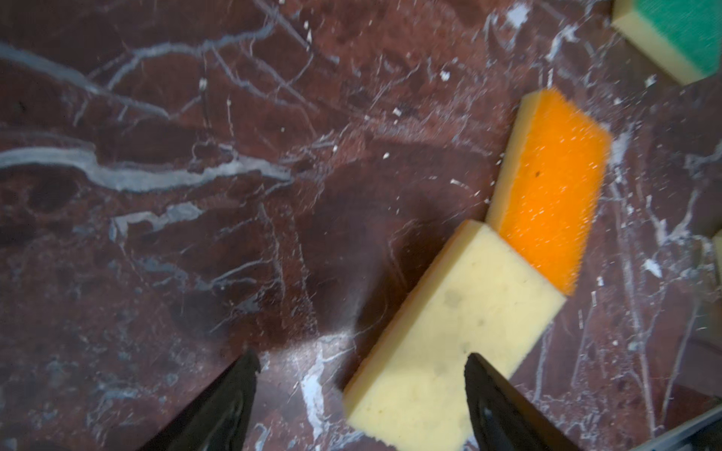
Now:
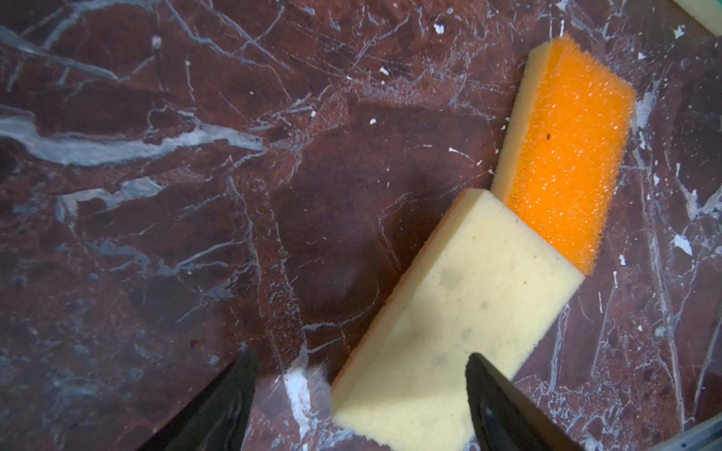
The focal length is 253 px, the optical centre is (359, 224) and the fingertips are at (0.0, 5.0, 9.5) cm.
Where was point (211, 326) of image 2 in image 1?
[239, 336]
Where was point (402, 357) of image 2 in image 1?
[409, 366]
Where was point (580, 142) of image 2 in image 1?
[564, 179]
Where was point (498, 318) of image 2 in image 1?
[492, 333]
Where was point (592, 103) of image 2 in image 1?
[575, 145]
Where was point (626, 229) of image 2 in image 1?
[604, 253]
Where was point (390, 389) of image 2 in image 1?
[397, 395]
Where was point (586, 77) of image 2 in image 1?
[569, 123]
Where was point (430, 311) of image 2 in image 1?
[434, 327]
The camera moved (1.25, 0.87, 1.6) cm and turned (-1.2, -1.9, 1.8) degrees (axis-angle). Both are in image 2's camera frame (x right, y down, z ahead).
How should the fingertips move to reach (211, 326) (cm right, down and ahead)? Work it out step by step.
In image 1: (239, 336)
Lens distortion: small
With the camera's turn undone = (239, 336) rotated by (1.2, 1.9, -1.8) degrees = (254, 332)
Parallax in x = 254 - 211 = 43 px
Pixels from centre = 254 - 359 = -105 px
Depth = (focal length * move right - pixels from centre * move ahead) / parallax = (253 * 1.25 - (-105) * 1.6) / 43 = (316.25 - (-168)) / 43 = 484.25 / 43 = 11.3 cm
Right of the camera ~ -6.6 cm
Down from the camera ~ 4.3 cm
Offset = (right, down, depth) - fingertips = (-6.6, 4.3, 11.3) - (0.0, 5.0, 9.5) = (-6.6, -0.7, 1.8) cm
Between the fingers? no
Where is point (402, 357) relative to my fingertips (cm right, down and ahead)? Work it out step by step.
In image 1: (409, 366)
Lens distortion: small
With the camera's turn undone = (409, 366) rotated by (1.2, 1.9, -1.8) degrees = (422, 358)
Parallax in x = 422 - 402 = 20 px
Pixels from centre = 422 - 359 = 63 px
Depth = (focal length * move right - pixels from centre * move ahead) / parallax = (253 * 1.25 - 63 * 1.6) / 20 = (316.25 - 100.8) / 20 = 215.45 / 20 = 10.8 cm
Right of the camera ~ 1.9 cm
Down from the camera ~ 5.3 cm
Offset = (right, down, depth) - fingertips = (1.9, 5.3, 10.8) - (0.0, 5.0, 9.5) = (1.9, 0.3, 1.3) cm
Between the fingers? maybe
